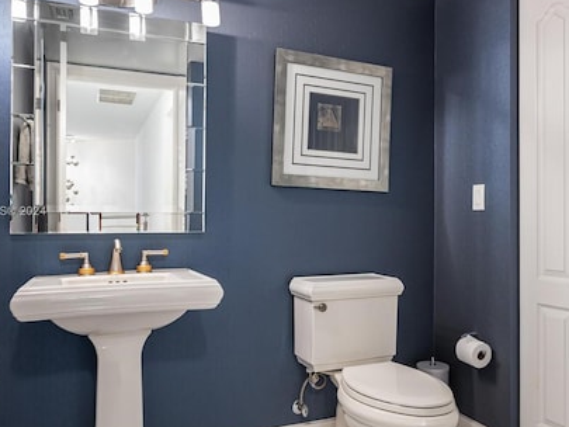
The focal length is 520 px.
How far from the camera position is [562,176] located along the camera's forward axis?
2.05 metres

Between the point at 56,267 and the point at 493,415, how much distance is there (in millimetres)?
1980

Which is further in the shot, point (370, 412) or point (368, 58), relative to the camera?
point (368, 58)

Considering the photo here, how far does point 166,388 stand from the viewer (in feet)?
7.36

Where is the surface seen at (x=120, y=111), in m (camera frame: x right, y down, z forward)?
(-0.68, -0.42, 2.21)

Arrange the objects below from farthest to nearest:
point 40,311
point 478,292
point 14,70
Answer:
point 478,292
point 14,70
point 40,311

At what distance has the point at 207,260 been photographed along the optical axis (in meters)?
2.32

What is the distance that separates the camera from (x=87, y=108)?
7.08 feet

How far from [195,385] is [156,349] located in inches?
9.5

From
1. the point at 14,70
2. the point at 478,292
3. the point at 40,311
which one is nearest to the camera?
the point at 40,311

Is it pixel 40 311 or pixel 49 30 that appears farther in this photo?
pixel 49 30

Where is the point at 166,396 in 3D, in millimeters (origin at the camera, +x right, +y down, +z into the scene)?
(-496, 776, 2244)

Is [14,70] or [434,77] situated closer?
[14,70]

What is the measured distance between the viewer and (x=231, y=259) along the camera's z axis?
7.72 feet

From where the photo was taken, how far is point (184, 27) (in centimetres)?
226

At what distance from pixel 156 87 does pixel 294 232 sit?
89 cm

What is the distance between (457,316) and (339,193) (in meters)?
0.85

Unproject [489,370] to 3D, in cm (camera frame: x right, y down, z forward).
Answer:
(94, 72, 234)

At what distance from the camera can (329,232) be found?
2.54m

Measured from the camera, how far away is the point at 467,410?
2474 mm

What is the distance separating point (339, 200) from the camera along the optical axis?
256 cm

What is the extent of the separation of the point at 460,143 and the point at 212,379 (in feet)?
5.34

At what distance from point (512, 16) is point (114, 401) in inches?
89.1
